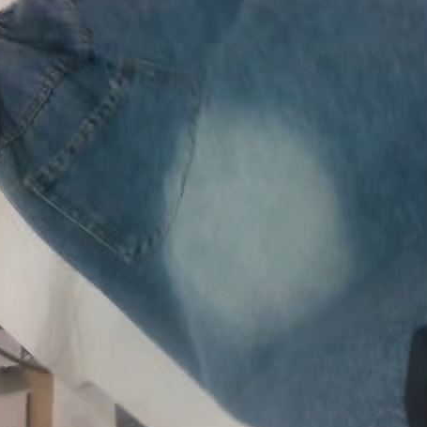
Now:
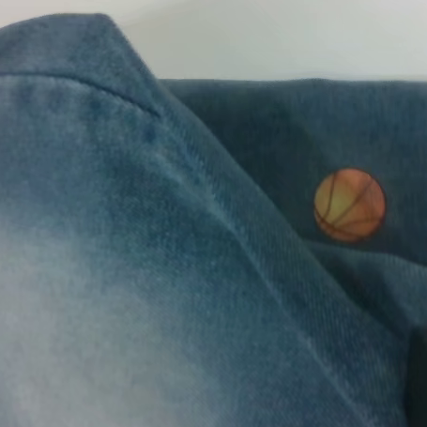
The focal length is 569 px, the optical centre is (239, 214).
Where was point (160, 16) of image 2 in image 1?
out of view
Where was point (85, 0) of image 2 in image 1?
out of view
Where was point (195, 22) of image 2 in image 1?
out of view
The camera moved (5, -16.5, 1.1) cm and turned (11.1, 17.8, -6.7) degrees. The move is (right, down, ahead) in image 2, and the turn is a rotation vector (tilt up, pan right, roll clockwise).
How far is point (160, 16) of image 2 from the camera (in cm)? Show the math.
Same point in image 1: out of view, so can't triangulate
Depth: about 34.4 cm
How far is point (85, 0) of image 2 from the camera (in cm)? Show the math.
Same point in image 1: out of view, so can't triangulate
Depth: about 38.9 cm
